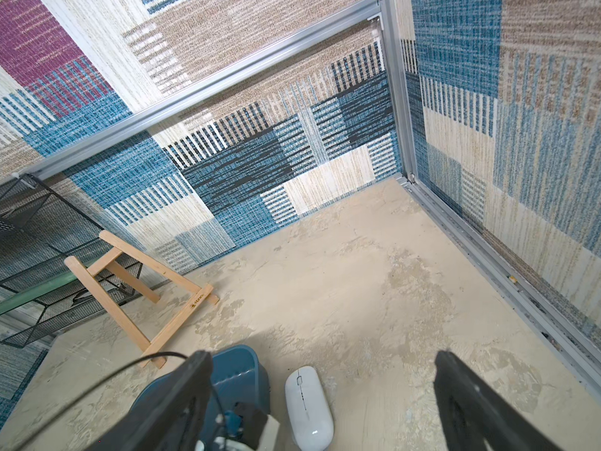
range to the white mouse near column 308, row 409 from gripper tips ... 34.2 cm
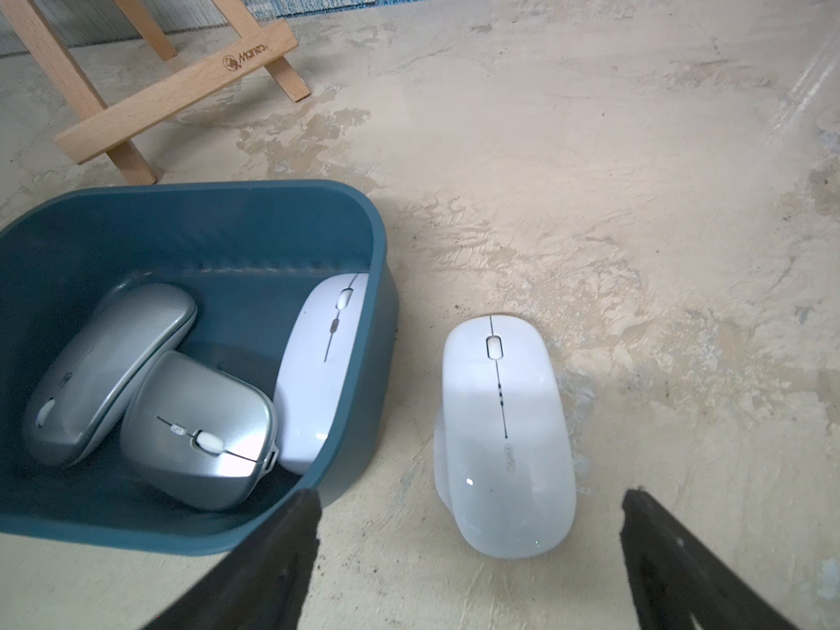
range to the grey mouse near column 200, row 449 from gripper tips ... 15.7 cm
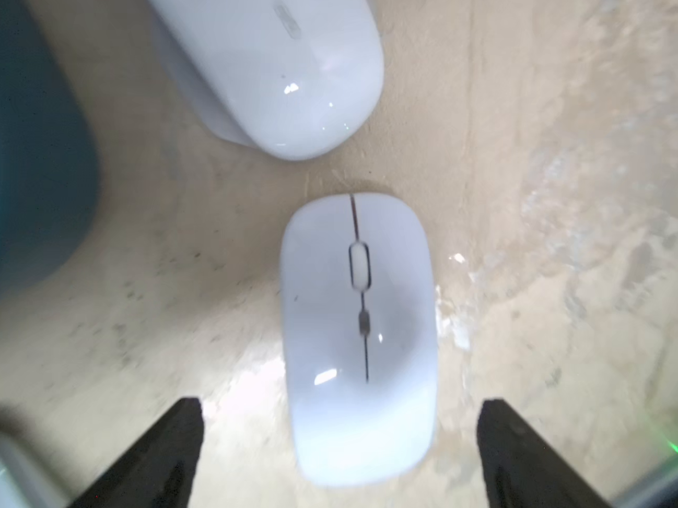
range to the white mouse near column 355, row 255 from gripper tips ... 4.8 cm
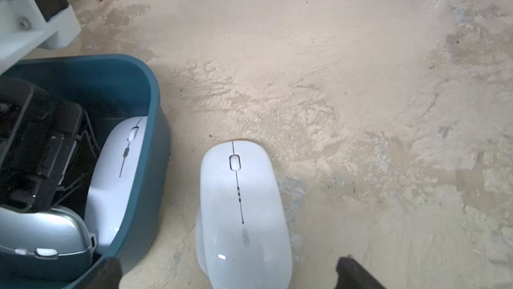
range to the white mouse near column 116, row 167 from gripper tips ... 14.2 cm
